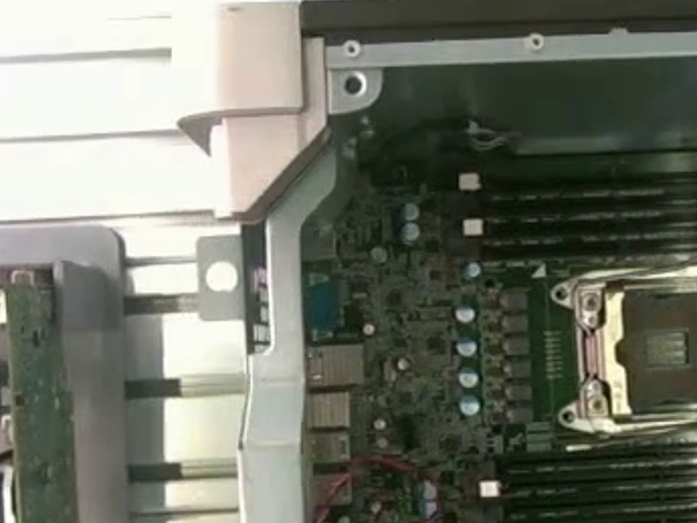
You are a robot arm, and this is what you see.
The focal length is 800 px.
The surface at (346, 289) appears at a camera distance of 36.3 centimeters.
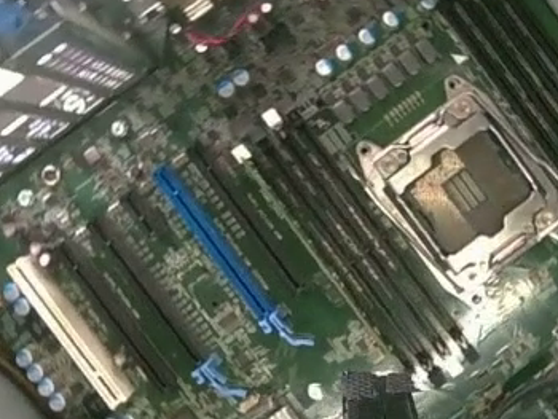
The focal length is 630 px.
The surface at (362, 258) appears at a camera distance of 31.7 centimeters.
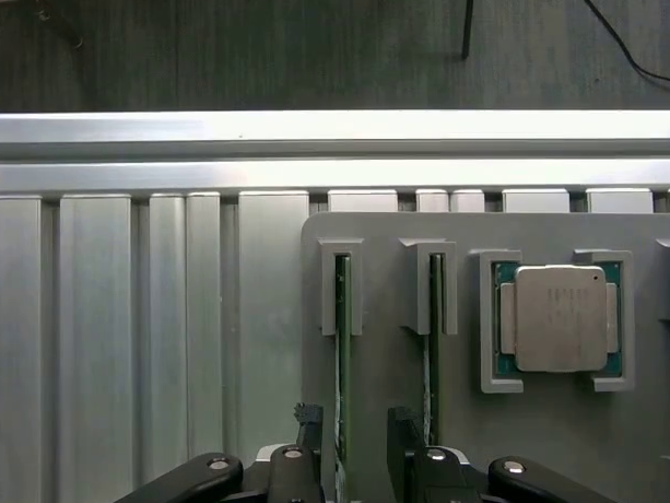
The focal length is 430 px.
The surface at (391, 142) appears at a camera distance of 19.7 centimeters.
